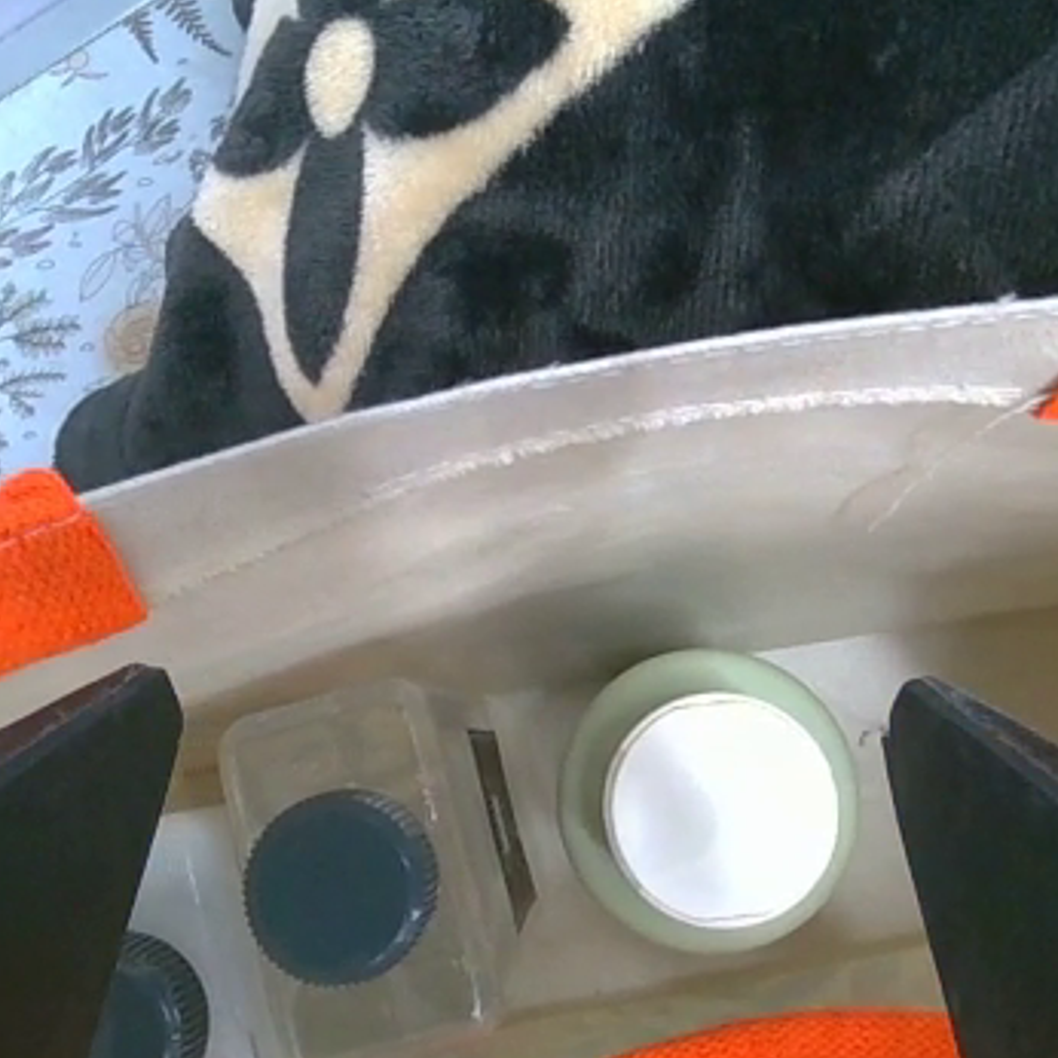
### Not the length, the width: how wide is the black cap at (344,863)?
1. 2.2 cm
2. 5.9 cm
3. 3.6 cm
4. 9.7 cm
3

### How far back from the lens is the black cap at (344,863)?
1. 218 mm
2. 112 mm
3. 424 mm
1

